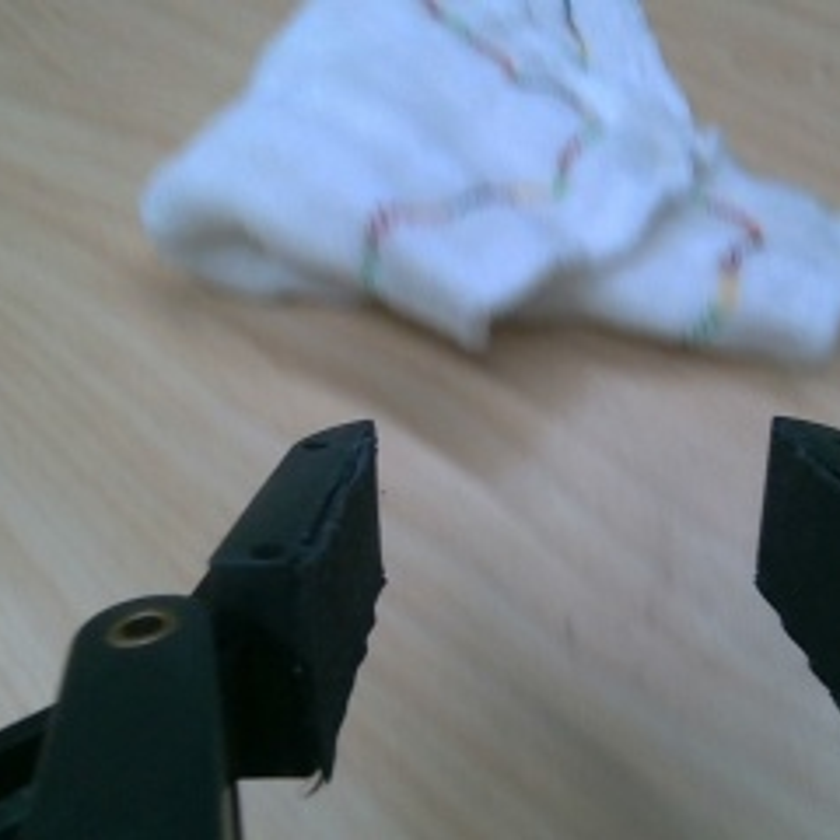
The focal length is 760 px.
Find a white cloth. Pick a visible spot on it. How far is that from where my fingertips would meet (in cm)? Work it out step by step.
Where the fingertips would meet: pixel (565, 478), depth ~ 11.2 cm
White cloth: pixel (460, 166), depth ~ 20.1 cm
Forward = object depth - fingertip depth = 20.1 - 11.2 = 8.9 cm
Right of the fingertips ~ -2.1 cm
Down from the fingertips ~ -7.6 cm
Distance = sqrt(forward**2 + right**2 + down**2) = sqrt(8.9**2 + (-2.1)**2 + (-7.6)**2) = 11.9 cm
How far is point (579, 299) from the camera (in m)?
0.191
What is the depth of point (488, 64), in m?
0.227
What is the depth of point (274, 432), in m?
0.181
